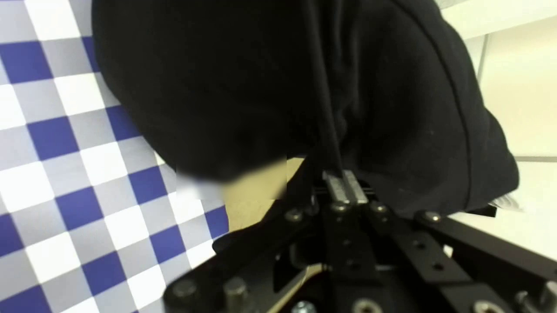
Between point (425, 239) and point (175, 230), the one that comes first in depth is point (425, 239).
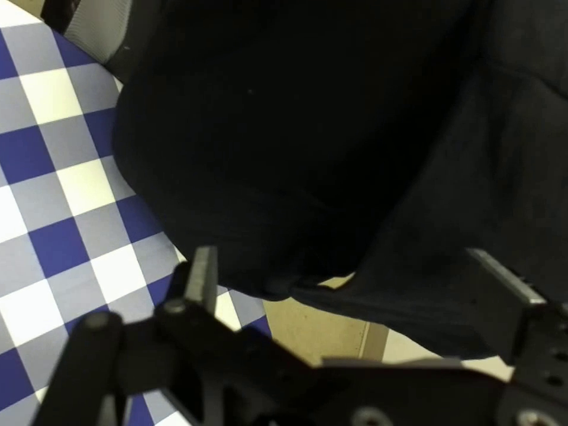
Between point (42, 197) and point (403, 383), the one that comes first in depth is point (403, 383).
